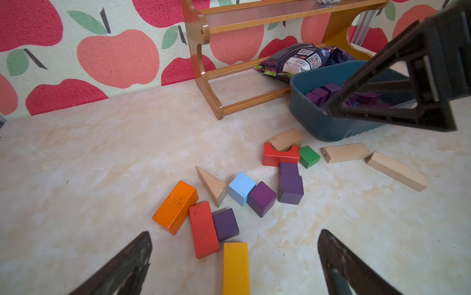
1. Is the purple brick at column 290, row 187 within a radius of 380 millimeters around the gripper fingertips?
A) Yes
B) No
A)
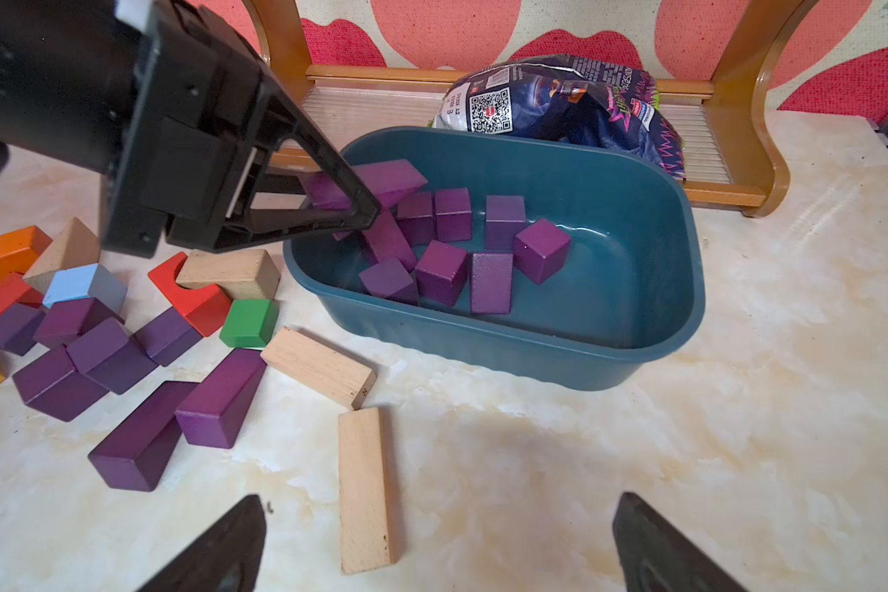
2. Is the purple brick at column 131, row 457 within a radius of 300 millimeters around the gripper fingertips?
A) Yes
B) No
A)
